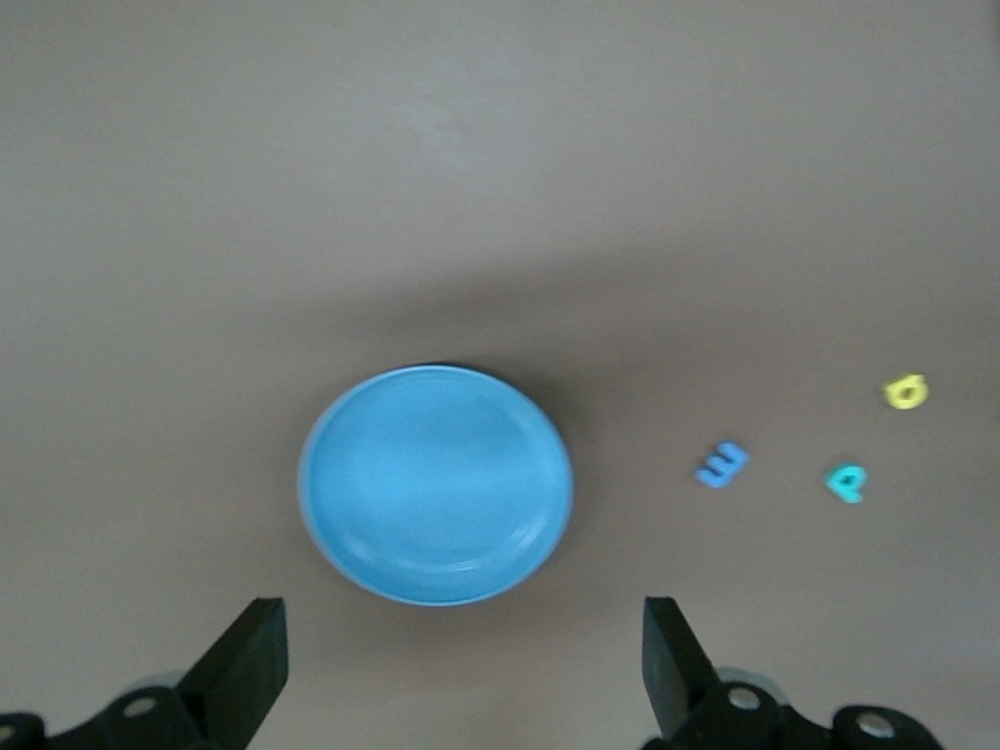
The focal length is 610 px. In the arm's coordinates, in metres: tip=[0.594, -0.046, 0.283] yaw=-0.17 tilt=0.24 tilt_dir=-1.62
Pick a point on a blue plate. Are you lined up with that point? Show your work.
Blue plate: at (436, 486)
Spot straight below the gripper: (477, 337)
Gap right in the picture ≈ -0.035 m
Gap up in the picture ≈ -0.115 m
Picture right, in the arm's axes = (cos(yaw), sin(yaw)) = (cos(-0.17), sin(-0.17)) = (0.986, -0.169)
Picture up, in the arm's axes = (-sin(yaw), cos(yaw)) = (0.169, 0.986)
Move = gap right × picture right + gap up × picture up = -0.035 × (0.986, -0.169) + (-0.115) × (0.169, 0.986) = (-0.054, -0.107) m
Target = tip + move = (0.594, -0.046) + (-0.054, -0.107) = (0.540, -0.153) m
Length of the move = √((-0.054)² + (-0.107)²) = 0.120 m
Lined up (within 0.02 m)? 0.120 ≥ 0.02, so no
